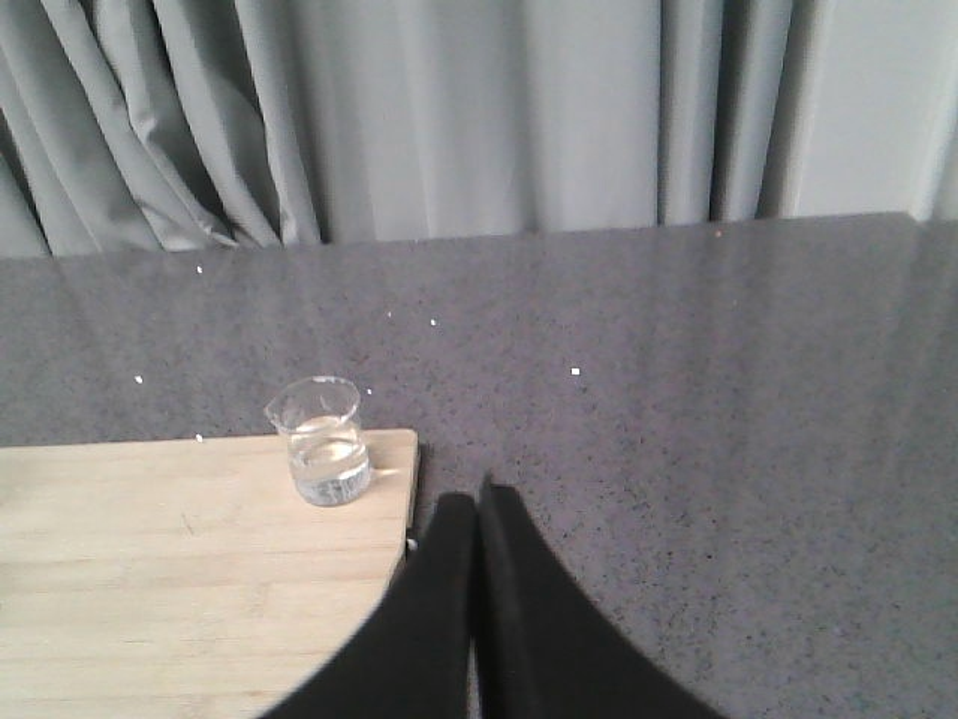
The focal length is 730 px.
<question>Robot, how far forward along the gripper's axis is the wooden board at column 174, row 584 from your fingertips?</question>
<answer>About 21.8 cm, forward only.</answer>
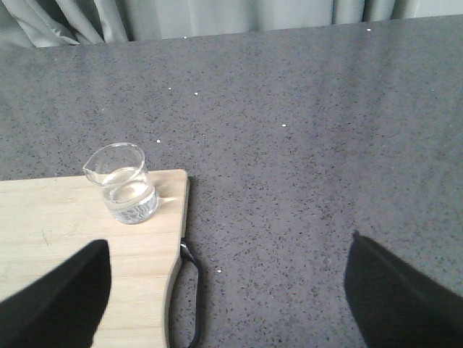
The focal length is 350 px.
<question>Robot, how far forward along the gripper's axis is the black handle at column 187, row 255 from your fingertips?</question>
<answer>About 16.2 cm, forward only.</answer>
